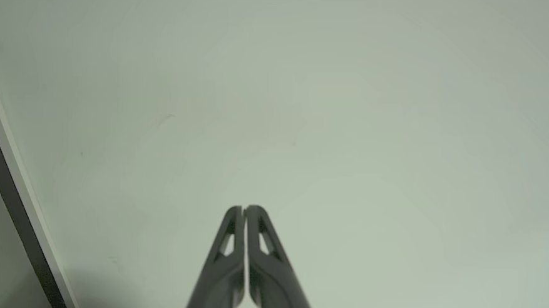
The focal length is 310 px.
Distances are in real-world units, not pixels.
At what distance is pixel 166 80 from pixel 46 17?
0.212 m

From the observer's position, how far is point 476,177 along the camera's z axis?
2.219 feet

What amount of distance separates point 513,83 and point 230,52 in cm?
50.8

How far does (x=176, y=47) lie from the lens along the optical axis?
51.4 cm

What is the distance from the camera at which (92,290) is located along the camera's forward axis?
0.713 meters

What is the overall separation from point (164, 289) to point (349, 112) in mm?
613

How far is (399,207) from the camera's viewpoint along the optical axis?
2.280 ft

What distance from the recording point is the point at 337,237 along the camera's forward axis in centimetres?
71.3

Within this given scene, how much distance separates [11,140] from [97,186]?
181mm

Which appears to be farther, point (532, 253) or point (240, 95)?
point (532, 253)

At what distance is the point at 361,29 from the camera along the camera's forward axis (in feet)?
1.779

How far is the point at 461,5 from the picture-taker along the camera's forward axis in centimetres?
54.5

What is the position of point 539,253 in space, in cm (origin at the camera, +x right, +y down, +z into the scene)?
(63.6, 24.1, 76.4)

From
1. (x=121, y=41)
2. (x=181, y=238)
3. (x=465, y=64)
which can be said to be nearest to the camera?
(x=121, y=41)

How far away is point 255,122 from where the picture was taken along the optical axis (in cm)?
58.2

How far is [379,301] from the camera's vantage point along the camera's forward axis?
81.1cm

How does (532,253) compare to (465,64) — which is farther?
(532,253)

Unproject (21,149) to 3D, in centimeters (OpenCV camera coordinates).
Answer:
(-50.2, -1.3, 54.9)

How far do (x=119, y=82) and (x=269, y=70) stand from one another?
0.262 m

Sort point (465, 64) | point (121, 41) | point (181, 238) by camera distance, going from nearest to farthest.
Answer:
point (121, 41)
point (465, 64)
point (181, 238)

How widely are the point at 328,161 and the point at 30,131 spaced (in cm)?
58.5

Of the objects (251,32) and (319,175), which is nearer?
(251,32)

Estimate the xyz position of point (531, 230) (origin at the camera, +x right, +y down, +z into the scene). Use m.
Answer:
(0.589, 0.178, 0.737)
